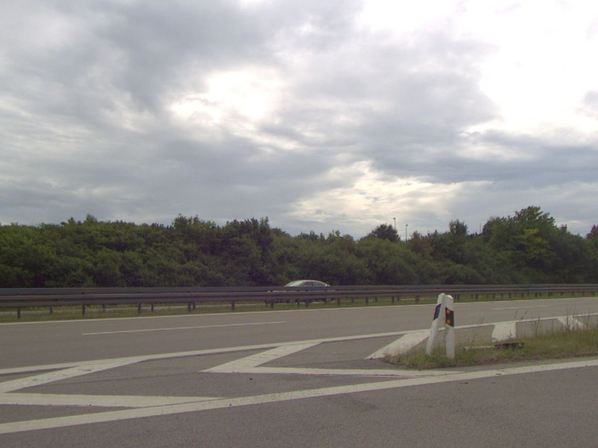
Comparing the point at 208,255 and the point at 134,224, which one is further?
the point at 208,255

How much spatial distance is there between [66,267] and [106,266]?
2.54m

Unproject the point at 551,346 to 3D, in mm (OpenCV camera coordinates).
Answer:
(4534, 2137, 10047)

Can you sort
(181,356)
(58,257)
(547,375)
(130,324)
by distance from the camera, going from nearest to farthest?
1. (547,375)
2. (181,356)
3. (130,324)
4. (58,257)

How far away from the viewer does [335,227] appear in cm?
6747

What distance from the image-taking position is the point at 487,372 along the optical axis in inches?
305

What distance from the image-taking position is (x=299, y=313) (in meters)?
17.4

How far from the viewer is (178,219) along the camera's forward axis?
4752cm

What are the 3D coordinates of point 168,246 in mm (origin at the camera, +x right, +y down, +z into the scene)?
(-10262, 1708, 41621)

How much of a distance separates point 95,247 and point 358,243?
31765 mm

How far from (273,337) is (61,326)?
5.41m

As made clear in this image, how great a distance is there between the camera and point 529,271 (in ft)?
260

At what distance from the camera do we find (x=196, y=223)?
46432 millimetres

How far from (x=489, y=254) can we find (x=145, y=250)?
2025 inches

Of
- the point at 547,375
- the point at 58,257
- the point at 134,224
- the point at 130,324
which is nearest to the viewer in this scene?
the point at 547,375

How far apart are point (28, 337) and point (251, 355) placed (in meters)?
5.01

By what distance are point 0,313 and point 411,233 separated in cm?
6152

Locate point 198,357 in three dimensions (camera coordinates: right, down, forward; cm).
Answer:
(-162, 206, 847)

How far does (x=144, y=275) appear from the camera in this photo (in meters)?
37.1

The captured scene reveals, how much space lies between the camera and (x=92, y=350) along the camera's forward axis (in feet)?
28.5

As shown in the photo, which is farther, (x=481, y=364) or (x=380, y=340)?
(x=380, y=340)

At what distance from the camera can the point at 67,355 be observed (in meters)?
8.17
